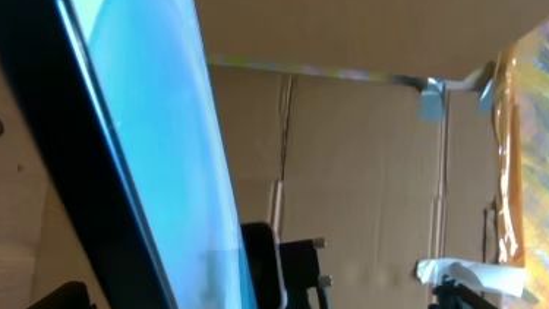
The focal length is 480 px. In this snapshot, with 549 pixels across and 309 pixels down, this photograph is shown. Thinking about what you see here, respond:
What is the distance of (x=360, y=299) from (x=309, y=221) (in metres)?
0.168

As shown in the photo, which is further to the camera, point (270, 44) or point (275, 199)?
point (275, 199)

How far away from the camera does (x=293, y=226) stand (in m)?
0.894

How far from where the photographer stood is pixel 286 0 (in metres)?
0.612

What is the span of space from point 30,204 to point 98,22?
88.8cm

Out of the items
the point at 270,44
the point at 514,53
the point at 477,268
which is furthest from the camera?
the point at 514,53

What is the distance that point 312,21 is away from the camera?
2.178ft

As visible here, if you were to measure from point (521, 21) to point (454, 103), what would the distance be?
0.340m

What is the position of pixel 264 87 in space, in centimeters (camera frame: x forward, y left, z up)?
(92.1, 2.1, 13.1)

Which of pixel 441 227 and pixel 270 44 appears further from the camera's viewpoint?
pixel 441 227

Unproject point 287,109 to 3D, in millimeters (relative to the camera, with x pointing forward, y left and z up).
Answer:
(919, -24, 88)

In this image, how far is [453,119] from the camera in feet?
3.049

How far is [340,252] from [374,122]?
0.255 metres

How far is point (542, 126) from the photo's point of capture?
933mm

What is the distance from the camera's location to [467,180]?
0.916 m

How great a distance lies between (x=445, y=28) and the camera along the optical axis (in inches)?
25.42

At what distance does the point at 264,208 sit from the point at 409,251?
0.280 meters

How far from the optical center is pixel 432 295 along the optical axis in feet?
2.921

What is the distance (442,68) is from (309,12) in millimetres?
276

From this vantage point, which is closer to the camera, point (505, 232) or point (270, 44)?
point (270, 44)

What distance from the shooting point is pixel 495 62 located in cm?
94.7

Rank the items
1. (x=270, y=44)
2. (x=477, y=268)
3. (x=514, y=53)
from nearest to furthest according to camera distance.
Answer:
(x=270, y=44) → (x=477, y=268) → (x=514, y=53)

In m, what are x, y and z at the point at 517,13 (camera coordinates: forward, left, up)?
(0.587, -0.296, 0.172)
